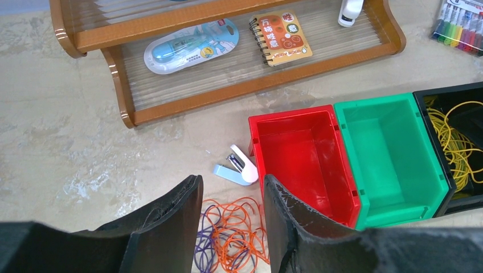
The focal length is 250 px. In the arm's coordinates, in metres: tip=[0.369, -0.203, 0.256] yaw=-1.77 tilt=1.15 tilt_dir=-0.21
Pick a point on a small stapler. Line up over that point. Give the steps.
Small stapler: at (244, 176)
Going straight down, the gripper lands at: (233, 203)
Gap right in the image ≈ 0.016 m
Gap up in the image ≈ 0.037 m
Image right, in the arm's axes = (cos(yaw), sin(yaw)) = (cos(-1.77), sin(-1.77)) = (-0.198, -0.980)
Image up, in the arm's axes = (-sin(yaw), cos(yaw)) = (0.980, -0.198)
Move = gap right × image right + gap up × image up = 0.016 × (-0.198, -0.980) + 0.037 × (0.980, -0.198) = (0.033, -0.023) m
Goal = tip + move = (0.369, -0.203) + (0.033, -0.023) = (0.402, -0.226) m
Distance to move = √(0.033² + (-0.023)²) = 0.040 m
Lined up already (within 0.02 m)? 0.040 ≥ 0.02, so no
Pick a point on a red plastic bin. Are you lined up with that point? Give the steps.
Red plastic bin: at (297, 143)
Going straight down, the gripper lands at: (233, 203)
Gap right in the image ≈ 0.104 m
Gap up in the image ≈ 0.096 m
Image right, in the arm's axes = (cos(yaw), sin(yaw)) = (cos(-1.77), sin(-1.77)) = (-0.198, -0.980)
Image up, in the arm's axes = (-sin(yaw), cos(yaw)) = (0.980, -0.198)
Move = gap right × image right + gap up × image up = 0.104 × (-0.198, -0.980) + 0.096 × (0.980, -0.198) = (0.073, -0.121) m
Goal = tip + move = (0.369, -0.203) + (0.073, -0.121) = (0.442, -0.324) m
Distance to move = √(0.073² + (-0.121)²) = 0.141 m
Lined up (within 0.02 m)? 0.141 ≥ 0.02, so no
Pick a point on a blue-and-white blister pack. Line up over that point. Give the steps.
Blue-and-white blister pack: at (205, 41)
Going straight down, the gripper lands at: (233, 203)
Gap right in the image ≈ -0.053 m
Gap up in the image ≈ 0.270 m
Image right, in the arm's axes = (cos(yaw), sin(yaw)) = (cos(-1.77), sin(-1.77)) = (-0.198, -0.980)
Image up, in the arm's axes = (-sin(yaw), cos(yaw)) = (0.980, -0.198)
Move = gap right × image right + gap up × image up = -0.053 × (-0.198, -0.980) + 0.270 × (0.980, -0.198) = (0.275, -0.002) m
Goal = tip + move = (0.369, -0.203) + (0.275, -0.002) = (0.644, -0.205) m
Distance to move = √(0.275² + (-0.002)²) = 0.275 m
Lined up already (within 0.02 m)? 0.275 ≥ 0.02, so no
